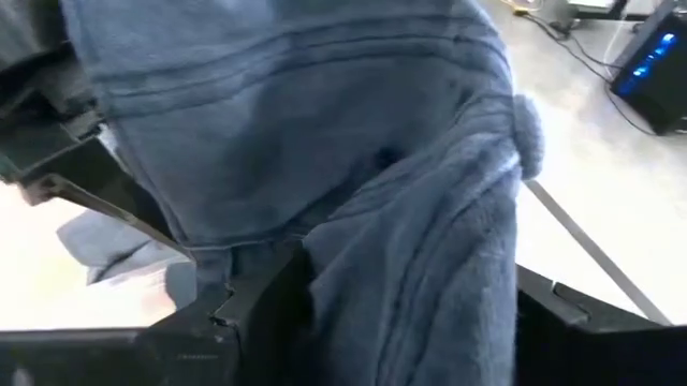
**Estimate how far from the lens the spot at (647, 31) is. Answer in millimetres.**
2073 mm

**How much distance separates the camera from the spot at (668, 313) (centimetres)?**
137.7 cm

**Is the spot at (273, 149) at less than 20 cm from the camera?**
yes

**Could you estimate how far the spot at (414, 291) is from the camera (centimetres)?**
7.6 cm

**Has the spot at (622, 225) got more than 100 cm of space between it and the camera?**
yes

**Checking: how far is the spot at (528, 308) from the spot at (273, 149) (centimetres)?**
8.2 cm

